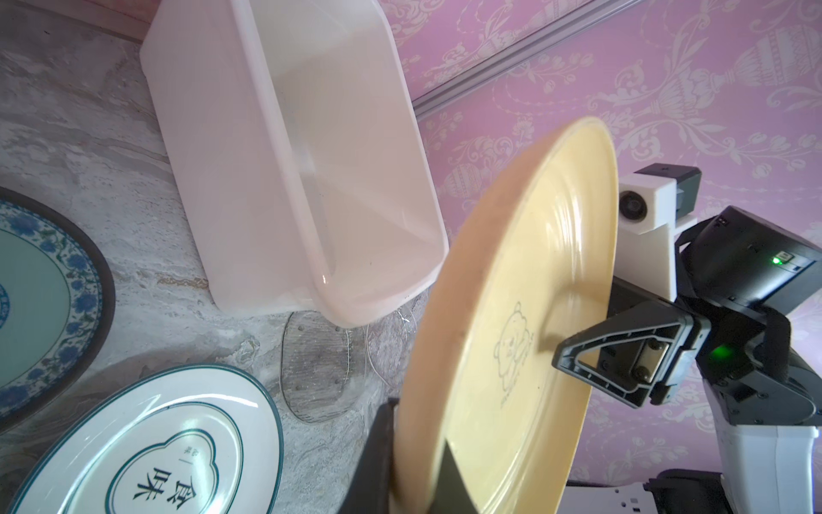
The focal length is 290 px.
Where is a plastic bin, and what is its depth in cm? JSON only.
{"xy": [295, 52], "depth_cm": 37.8}
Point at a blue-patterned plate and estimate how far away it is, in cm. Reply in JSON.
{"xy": [67, 336], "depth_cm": 20.5}
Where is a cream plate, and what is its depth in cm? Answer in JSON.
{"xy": [178, 446], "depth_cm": 24.4}
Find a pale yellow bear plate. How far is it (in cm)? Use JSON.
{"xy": [520, 291], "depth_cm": 13.5}
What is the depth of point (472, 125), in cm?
71.2
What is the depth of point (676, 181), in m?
0.178
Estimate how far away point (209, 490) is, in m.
0.256
